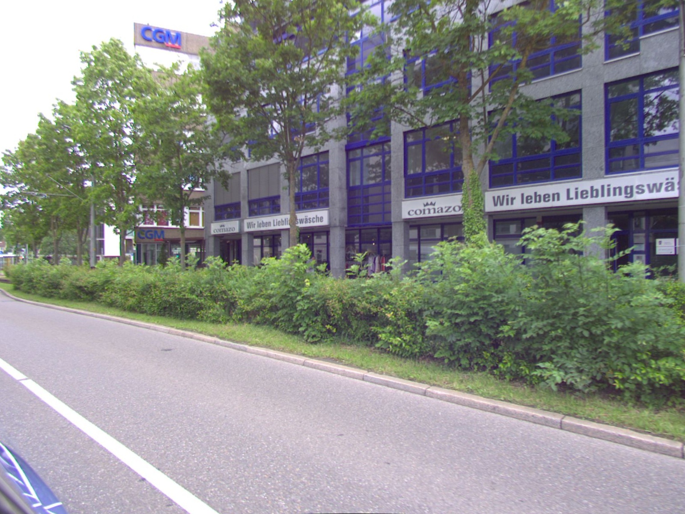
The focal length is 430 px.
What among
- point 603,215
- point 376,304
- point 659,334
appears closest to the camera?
point 659,334

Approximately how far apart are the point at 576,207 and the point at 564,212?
1.95 m

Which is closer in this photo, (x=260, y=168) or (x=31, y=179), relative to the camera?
(x=260, y=168)

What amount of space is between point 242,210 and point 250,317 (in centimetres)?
1765

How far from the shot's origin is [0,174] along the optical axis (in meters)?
40.9

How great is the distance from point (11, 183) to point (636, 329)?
50442 mm

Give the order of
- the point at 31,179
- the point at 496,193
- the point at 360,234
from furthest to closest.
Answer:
1. the point at 31,179
2. the point at 360,234
3. the point at 496,193

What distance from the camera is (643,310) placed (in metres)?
4.47

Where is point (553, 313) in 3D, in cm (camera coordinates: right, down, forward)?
(241, 62, 480)

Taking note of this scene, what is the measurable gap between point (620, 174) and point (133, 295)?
14.4 m

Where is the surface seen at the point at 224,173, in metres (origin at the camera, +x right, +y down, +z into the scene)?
(-6.35, -4.39, 23.40)

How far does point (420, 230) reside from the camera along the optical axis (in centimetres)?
2046

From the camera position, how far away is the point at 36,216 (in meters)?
40.5

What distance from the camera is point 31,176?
1535 inches

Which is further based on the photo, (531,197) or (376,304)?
(531,197)

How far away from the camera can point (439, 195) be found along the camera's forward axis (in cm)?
1686

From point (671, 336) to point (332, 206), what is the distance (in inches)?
686

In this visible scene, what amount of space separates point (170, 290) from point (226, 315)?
207cm

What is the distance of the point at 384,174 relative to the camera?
19.4 metres

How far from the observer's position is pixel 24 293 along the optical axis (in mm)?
21318

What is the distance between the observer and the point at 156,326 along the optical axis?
998 cm

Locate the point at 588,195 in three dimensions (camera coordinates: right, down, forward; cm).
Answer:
(762, -182, 1293)

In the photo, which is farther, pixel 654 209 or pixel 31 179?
pixel 31 179
